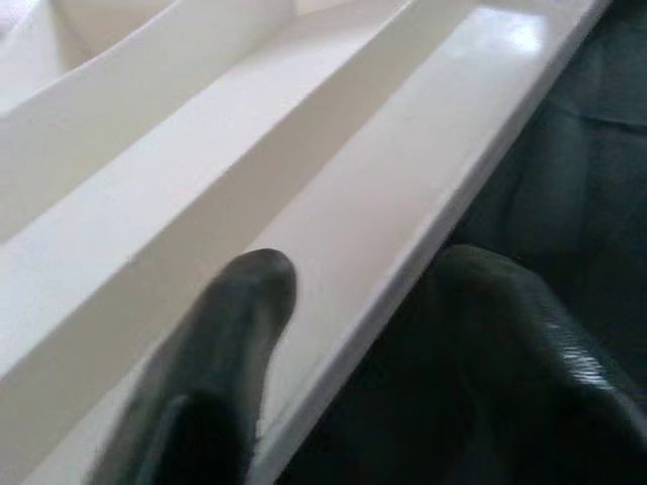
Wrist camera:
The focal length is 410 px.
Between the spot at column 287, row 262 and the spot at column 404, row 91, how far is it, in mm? 134 mm.
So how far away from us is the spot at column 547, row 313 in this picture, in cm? 6.6 cm.
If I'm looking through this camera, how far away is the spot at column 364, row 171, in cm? 17.1 cm.
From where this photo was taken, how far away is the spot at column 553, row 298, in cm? 7.3 cm.
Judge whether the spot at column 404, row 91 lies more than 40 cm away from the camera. No.
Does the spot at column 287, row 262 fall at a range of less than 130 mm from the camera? Yes.
